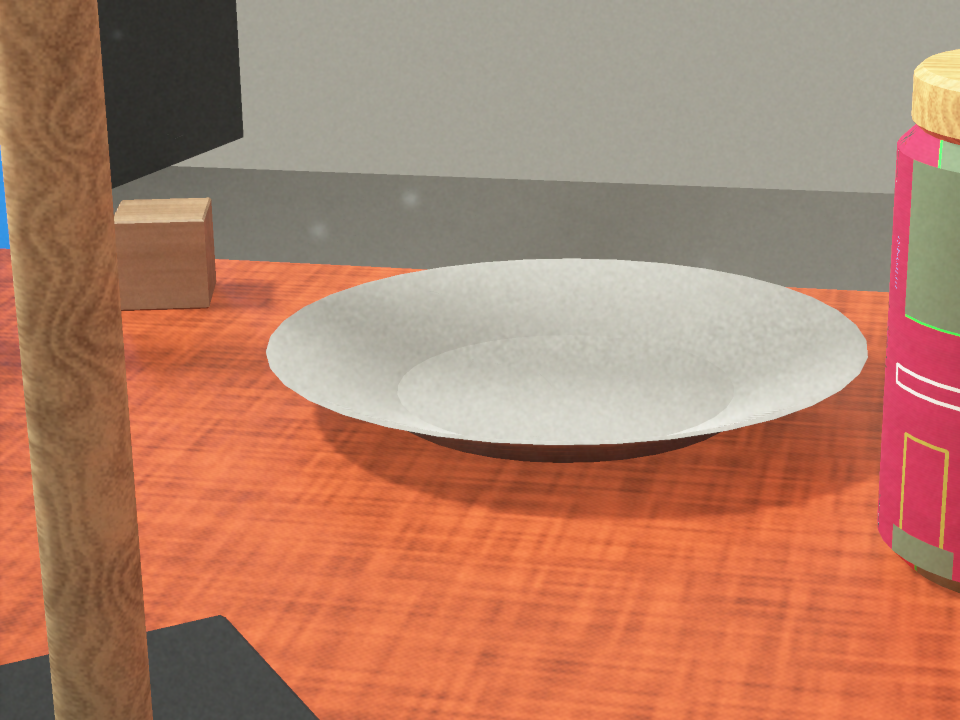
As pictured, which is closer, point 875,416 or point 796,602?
point 796,602

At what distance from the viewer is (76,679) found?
36.2 centimetres

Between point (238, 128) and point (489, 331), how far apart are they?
4.922 m

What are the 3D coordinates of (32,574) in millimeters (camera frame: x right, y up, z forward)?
(-117, -56, 508)

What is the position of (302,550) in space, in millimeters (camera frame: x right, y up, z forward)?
(-47, -51, 519)

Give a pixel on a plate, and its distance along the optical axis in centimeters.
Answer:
(567, 356), 65.8 centimeters

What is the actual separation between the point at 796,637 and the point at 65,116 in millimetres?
228

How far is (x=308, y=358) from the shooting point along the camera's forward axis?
623 mm

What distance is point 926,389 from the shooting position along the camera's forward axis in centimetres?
47.5

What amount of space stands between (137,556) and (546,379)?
28.8cm

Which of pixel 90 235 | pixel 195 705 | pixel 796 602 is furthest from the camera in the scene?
pixel 796 602

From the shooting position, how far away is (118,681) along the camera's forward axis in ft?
1.192

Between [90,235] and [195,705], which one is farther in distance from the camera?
[195,705]

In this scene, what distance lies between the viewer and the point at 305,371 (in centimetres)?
60.8

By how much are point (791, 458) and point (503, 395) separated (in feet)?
0.321

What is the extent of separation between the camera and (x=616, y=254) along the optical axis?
429.2cm

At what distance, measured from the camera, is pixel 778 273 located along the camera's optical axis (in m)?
4.128

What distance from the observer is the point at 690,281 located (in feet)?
2.274
